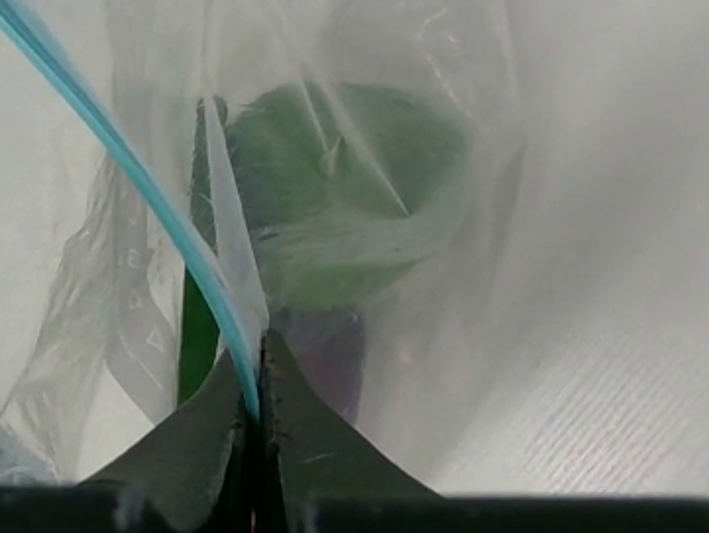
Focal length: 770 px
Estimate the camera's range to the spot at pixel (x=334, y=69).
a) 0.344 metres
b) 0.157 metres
a

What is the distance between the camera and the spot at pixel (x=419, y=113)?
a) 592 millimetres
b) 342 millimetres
b

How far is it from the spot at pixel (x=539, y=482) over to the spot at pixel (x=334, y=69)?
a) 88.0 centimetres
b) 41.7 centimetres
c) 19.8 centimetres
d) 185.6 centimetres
c

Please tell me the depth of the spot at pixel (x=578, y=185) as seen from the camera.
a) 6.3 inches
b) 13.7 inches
b

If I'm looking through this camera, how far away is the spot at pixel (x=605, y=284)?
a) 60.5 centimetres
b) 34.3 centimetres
b

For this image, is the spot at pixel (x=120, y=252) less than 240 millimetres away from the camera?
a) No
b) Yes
a

